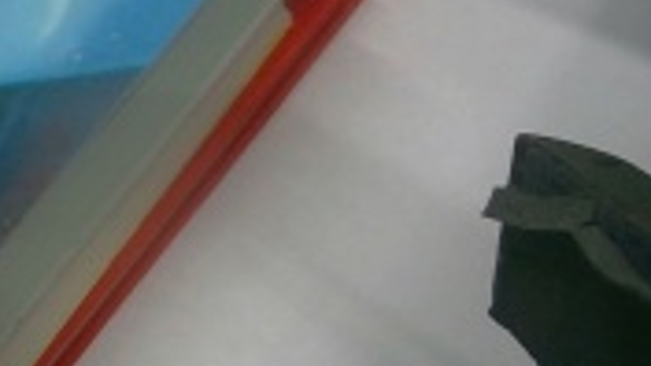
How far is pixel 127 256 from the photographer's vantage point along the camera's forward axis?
0.555 ft

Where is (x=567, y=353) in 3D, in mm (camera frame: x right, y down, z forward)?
(24, 17, 91)

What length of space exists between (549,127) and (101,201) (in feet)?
0.295

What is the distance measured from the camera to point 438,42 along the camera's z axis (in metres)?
0.185

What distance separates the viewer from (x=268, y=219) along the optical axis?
0.175 metres

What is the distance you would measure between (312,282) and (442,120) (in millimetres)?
44

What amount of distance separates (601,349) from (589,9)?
0.368 ft

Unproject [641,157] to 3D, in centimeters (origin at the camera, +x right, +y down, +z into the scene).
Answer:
(5.8, -0.5, 16.6)

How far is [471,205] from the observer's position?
16.8cm

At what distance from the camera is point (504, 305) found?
10.2cm

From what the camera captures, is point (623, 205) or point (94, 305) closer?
point (623, 205)

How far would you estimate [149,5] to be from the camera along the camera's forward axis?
0.485 ft

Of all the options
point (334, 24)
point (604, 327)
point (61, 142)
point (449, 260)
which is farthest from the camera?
point (334, 24)

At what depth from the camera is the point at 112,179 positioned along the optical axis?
0.149 m

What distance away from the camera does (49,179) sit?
0.138m

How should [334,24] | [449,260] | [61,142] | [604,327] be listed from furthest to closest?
1. [334,24]
2. [449,260]
3. [61,142]
4. [604,327]

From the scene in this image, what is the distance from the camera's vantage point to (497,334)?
0.517 ft

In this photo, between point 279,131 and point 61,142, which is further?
point 279,131

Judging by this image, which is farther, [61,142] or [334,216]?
[334,216]

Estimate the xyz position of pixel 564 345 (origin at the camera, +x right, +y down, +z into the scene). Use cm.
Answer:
(2.4, 1.7, 9.2)

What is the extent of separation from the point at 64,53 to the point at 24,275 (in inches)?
1.69

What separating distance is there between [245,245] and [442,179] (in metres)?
0.043
